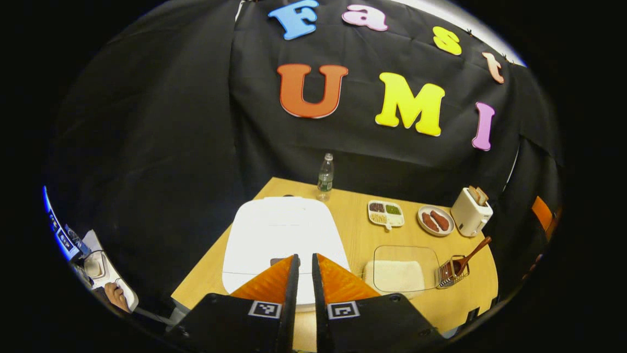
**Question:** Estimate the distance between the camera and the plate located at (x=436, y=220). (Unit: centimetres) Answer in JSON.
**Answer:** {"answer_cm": 60.3}

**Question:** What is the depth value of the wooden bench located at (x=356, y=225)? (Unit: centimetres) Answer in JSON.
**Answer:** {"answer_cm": 61.2}

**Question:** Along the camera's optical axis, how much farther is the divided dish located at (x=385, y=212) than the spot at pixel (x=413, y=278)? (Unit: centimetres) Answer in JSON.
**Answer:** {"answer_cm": 30.8}

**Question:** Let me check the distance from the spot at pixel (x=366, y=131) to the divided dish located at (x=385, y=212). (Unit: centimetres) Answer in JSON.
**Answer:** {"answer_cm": 42.8}

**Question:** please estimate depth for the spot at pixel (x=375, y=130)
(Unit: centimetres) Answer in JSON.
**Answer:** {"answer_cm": 75.8}

